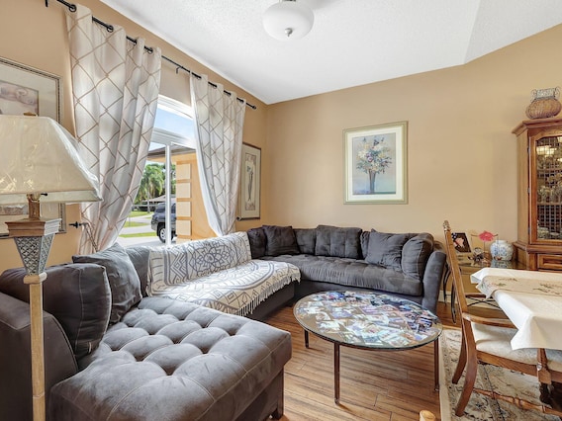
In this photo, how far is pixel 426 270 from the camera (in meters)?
2.63

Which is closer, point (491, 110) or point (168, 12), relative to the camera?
point (168, 12)

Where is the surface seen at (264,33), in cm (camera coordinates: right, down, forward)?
(-15, -167, 252)

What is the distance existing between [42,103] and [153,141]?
1.00 m

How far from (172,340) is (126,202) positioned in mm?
1286

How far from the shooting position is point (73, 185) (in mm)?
762

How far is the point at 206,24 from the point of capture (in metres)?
2.41

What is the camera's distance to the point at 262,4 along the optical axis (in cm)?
217

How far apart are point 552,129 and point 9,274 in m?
4.25

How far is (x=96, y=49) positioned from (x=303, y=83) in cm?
240

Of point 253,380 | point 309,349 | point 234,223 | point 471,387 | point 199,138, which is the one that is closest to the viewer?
point 253,380

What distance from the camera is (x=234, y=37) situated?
258cm

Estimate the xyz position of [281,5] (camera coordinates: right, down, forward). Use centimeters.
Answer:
(0, -148, 194)

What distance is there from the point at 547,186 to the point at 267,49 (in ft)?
10.1

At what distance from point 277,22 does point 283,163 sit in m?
2.39

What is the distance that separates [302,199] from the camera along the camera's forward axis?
164 inches

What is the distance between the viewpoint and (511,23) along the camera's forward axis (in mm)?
2560

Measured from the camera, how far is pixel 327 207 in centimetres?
399

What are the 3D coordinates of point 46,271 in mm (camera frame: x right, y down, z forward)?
(-1121, 291, 1268)

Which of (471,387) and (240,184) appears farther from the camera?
(240,184)

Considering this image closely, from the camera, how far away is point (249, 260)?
331cm

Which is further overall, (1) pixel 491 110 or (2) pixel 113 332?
(1) pixel 491 110

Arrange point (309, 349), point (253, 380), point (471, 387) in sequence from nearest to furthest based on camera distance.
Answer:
point (253, 380)
point (471, 387)
point (309, 349)
